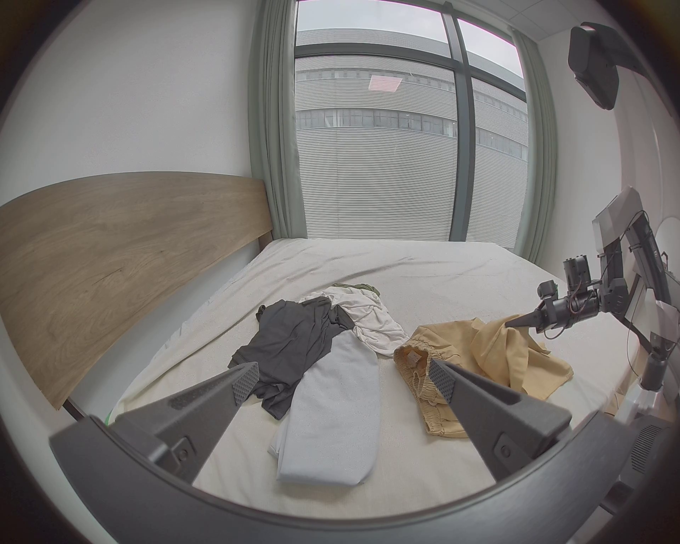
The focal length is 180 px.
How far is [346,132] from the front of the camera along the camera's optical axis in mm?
1225

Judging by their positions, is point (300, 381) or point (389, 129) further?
point (389, 129)

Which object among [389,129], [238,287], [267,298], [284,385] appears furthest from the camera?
[389,129]

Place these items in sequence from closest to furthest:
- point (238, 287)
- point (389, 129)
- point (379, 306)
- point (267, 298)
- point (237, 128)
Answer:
point (379, 306) < point (267, 298) < point (238, 287) < point (237, 128) < point (389, 129)

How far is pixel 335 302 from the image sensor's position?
54.5 centimetres

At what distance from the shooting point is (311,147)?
1271 mm

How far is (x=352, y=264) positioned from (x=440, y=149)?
1316 mm

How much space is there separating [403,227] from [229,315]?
1441mm

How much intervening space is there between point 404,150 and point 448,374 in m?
1.650

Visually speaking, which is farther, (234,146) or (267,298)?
(234,146)

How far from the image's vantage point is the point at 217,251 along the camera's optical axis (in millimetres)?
725

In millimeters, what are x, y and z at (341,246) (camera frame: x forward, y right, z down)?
(1220, 15, -172)

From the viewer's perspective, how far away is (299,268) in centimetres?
87.1

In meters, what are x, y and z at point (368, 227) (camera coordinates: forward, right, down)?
(1.513, 0.245, -0.374)

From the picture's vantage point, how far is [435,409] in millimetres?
264

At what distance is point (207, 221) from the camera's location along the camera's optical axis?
0.654 m

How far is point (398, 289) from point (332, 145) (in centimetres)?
123.6

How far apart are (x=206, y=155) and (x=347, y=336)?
101.0 centimetres

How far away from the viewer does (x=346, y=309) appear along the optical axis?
51.5cm

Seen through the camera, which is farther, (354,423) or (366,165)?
(366,165)

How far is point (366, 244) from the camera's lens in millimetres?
1255

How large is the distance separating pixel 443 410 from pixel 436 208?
1.594 metres

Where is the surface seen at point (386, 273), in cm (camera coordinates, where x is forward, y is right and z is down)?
(81.6, 21.1, 0.9)
